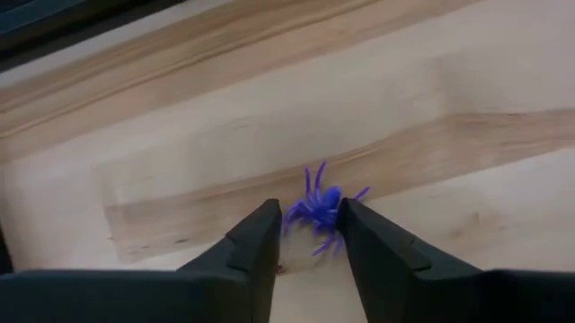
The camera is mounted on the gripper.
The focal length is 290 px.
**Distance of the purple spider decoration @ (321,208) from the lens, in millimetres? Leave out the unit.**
104

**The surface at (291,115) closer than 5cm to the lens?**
No.

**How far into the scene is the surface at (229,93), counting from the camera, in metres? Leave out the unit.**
0.105

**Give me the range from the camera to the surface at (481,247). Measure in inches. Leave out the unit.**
3.9

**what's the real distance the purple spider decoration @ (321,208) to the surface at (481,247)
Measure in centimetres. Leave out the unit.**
5.6

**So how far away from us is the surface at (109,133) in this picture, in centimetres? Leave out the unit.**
11.1

